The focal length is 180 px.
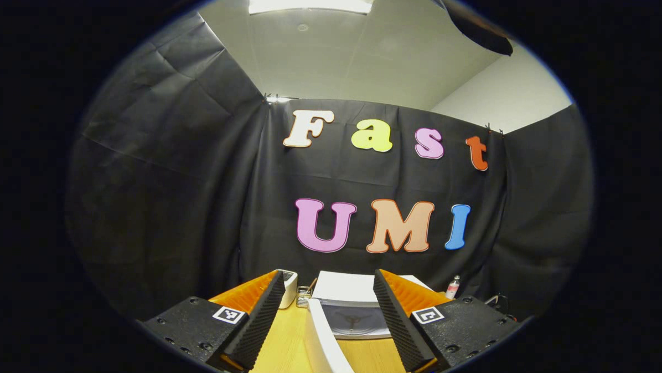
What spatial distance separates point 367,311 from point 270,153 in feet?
3.144

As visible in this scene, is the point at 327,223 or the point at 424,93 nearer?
the point at 327,223

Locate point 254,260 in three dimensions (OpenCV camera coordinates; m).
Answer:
(-0.420, 0.456, 0.823)

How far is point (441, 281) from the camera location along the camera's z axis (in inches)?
29.16

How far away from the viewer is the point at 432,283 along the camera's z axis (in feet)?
2.449

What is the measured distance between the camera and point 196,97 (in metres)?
0.494

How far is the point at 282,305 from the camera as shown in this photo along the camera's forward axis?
56.7 cm

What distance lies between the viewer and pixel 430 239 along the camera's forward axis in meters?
0.792

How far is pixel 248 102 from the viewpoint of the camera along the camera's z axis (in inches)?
33.94

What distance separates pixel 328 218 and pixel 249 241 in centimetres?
44.7

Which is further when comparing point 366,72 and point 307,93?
point 307,93

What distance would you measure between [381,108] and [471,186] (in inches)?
31.73

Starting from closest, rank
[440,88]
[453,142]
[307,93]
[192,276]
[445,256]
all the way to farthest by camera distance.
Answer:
1. [192,276]
2. [445,256]
3. [453,142]
4. [440,88]
5. [307,93]

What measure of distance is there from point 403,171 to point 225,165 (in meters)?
0.912

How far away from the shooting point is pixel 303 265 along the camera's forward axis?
2.683 ft

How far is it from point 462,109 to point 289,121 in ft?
7.168

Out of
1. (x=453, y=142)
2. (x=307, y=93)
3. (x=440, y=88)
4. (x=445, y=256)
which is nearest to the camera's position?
(x=445, y=256)

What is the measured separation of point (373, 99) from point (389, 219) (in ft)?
7.280

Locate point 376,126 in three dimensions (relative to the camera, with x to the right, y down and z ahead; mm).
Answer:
(274, -410, 986)

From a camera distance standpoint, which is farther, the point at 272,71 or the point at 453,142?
the point at 272,71

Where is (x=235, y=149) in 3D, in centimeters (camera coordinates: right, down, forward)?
(-50.2, -22.2, 82.0)

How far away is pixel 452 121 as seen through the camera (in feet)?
3.057

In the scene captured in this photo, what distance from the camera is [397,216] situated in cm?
82.5
